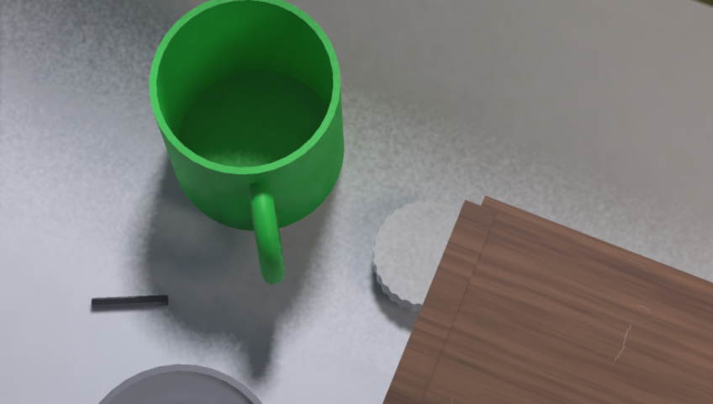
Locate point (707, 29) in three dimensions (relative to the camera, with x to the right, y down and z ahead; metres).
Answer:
(0.166, -0.082, 0.885)

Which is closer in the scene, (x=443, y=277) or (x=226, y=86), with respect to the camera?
(x=443, y=277)

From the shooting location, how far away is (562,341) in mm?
534

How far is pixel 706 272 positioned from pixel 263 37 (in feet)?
0.747

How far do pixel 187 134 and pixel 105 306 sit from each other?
0.089 meters

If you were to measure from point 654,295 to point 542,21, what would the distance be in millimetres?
368

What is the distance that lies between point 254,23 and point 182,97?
0.181 ft

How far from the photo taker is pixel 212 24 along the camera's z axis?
81.3 cm

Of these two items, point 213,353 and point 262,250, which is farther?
point 213,353

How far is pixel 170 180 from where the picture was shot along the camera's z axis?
2.847ft

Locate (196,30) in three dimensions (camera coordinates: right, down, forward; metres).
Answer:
(-0.069, -0.074, 0.809)

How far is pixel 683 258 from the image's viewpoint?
85.5 centimetres

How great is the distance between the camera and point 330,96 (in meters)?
0.845

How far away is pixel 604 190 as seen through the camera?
2.835ft

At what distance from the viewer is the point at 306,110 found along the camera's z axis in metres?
0.872

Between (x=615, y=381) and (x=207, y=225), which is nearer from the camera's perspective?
(x=615, y=381)

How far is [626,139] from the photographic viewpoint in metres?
0.871
